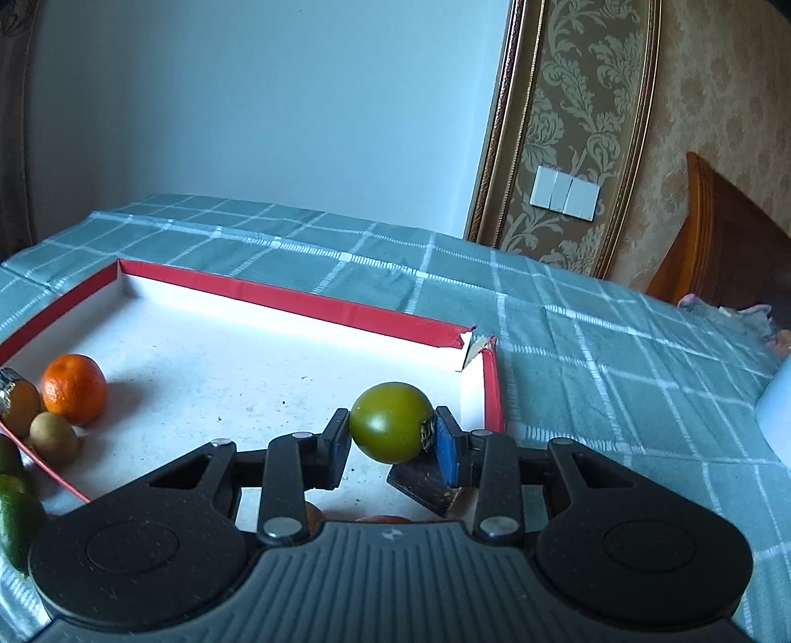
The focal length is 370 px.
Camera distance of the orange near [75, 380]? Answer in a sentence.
The image puts the orange near [75, 380] at a depth of 0.145 metres.
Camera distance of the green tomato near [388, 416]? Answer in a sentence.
The image puts the green tomato near [388, 416] at a depth of 0.128 metres.
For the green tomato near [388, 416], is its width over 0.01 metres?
Yes
